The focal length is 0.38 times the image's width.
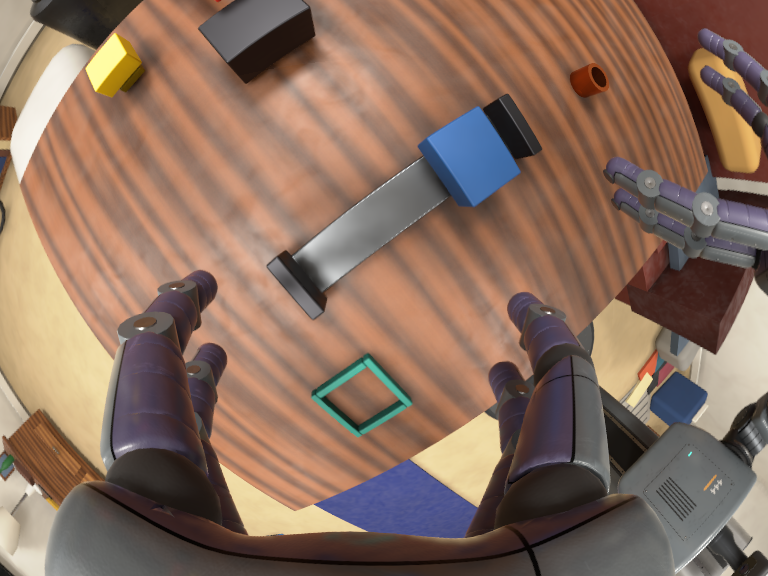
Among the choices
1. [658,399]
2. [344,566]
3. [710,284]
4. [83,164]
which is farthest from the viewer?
[658,399]

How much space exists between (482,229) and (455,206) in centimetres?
3.6

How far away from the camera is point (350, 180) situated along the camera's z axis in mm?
244

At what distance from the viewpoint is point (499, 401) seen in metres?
0.140

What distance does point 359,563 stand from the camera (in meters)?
0.021

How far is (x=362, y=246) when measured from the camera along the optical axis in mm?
254

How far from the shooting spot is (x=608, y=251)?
11.65 inches

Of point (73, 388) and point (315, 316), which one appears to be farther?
point (73, 388)

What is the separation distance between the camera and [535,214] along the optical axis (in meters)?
0.272

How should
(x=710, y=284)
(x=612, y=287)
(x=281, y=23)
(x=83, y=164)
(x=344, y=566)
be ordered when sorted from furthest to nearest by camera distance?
(x=710, y=284) > (x=612, y=287) > (x=83, y=164) > (x=281, y=23) > (x=344, y=566)

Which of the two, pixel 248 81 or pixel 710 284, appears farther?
pixel 710 284

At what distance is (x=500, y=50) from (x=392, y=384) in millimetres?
375

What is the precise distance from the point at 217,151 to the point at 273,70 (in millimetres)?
93

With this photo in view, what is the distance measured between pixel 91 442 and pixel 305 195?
2.698 meters

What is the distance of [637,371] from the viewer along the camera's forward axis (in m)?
1.514

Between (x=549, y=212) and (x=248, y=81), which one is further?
(x=549, y=212)

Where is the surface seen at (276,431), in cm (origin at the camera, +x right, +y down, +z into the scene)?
(-13.1, 17.5, 31.1)

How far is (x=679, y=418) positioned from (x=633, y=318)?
1.173m

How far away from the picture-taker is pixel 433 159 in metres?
0.214

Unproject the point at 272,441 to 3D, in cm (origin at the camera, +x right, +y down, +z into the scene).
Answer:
(-14.1, 19.4, 31.5)

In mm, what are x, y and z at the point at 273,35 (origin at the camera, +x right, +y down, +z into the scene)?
(-87, -200, 158)

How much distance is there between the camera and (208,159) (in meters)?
0.221

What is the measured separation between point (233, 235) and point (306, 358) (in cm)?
14.2
